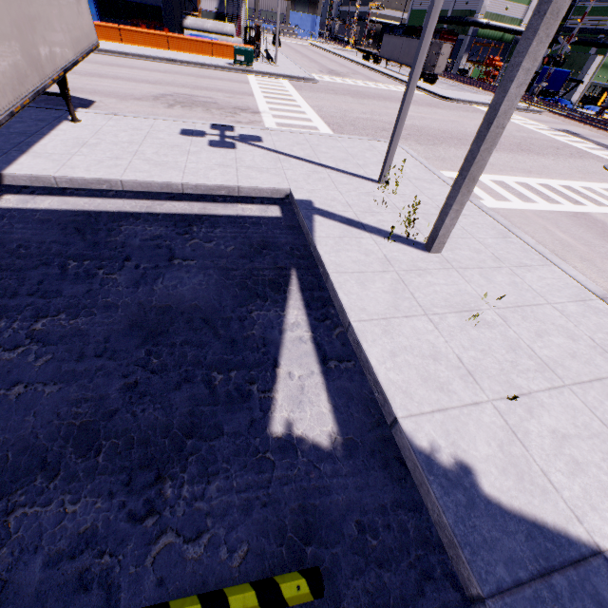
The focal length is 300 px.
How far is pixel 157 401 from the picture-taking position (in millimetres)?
3957

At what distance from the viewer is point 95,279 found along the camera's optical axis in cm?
521

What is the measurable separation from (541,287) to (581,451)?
3.32 m

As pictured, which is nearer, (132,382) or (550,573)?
(550,573)

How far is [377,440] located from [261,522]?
1.71 metres

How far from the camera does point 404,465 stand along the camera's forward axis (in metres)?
3.87

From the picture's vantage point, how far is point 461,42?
164ft

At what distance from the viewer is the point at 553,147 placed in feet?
56.3

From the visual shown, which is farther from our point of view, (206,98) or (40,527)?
(206,98)

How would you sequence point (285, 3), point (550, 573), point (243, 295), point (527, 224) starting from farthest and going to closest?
point (285, 3)
point (527, 224)
point (243, 295)
point (550, 573)

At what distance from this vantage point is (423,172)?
9797mm

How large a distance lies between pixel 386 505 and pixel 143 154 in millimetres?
9047

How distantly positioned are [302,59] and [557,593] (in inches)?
1854

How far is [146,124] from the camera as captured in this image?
957 centimetres

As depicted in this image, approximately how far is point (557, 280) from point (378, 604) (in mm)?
6132

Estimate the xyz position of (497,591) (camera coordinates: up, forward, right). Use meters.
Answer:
(-2.22, 2.34, 1.49)

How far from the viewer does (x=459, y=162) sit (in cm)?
1220

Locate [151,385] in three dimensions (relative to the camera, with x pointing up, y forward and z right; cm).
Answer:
(-109, 409, -205)

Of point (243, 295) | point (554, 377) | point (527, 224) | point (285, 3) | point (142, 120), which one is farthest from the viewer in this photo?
point (285, 3)

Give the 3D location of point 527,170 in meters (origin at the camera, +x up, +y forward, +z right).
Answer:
(5.60, 12.75, 9.38)

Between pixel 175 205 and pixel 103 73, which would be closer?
pixel 175 205

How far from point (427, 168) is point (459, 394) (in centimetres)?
888

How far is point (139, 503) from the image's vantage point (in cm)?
320
